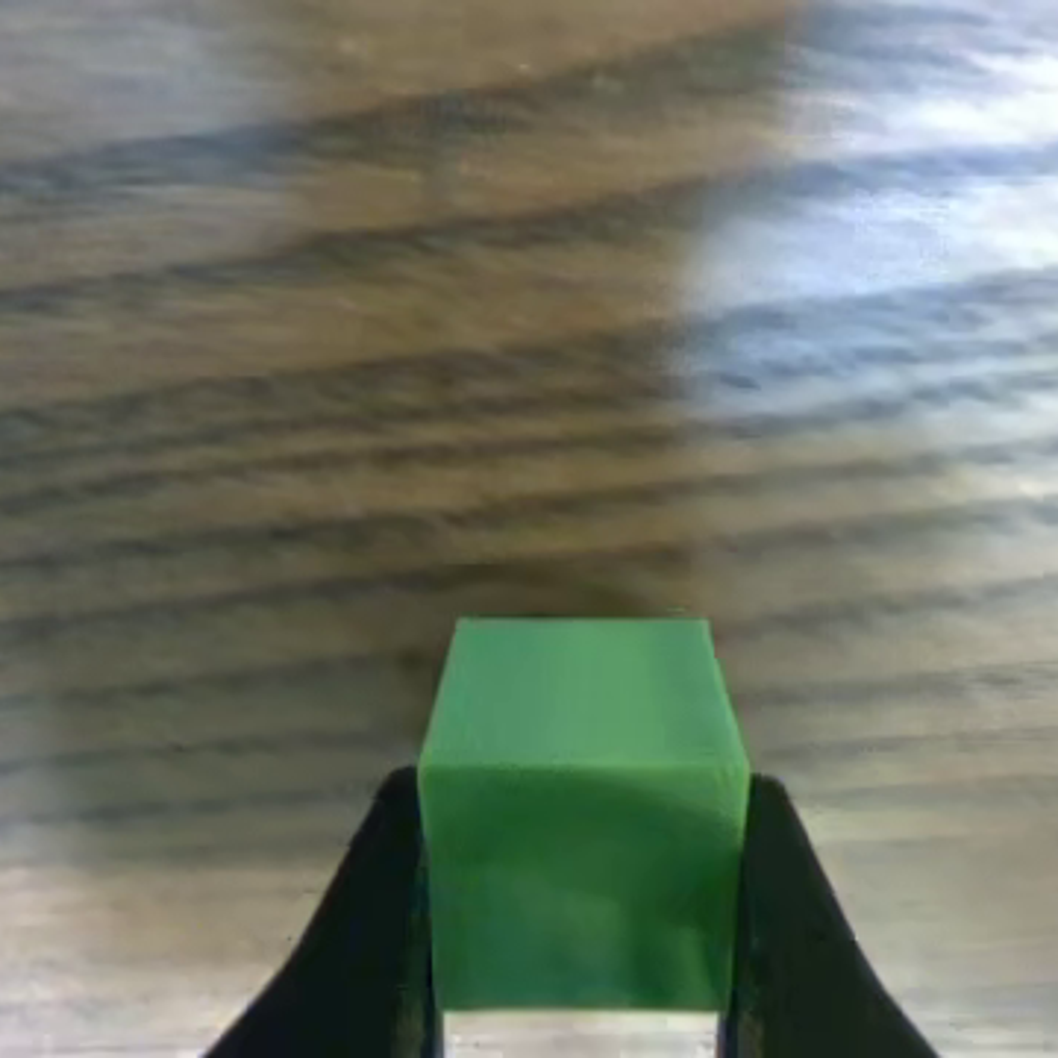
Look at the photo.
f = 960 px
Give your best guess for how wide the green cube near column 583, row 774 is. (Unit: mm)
27
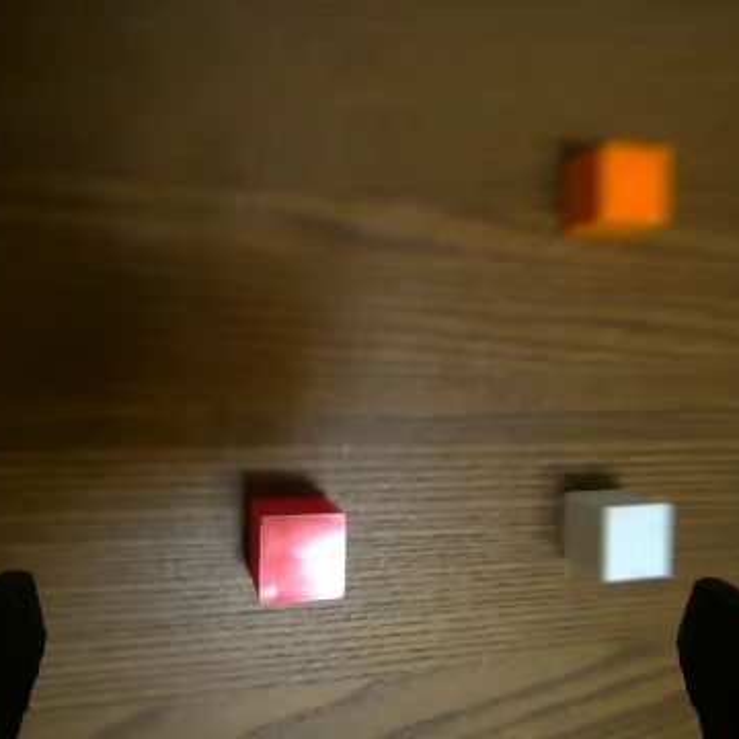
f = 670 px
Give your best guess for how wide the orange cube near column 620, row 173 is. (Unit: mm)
34
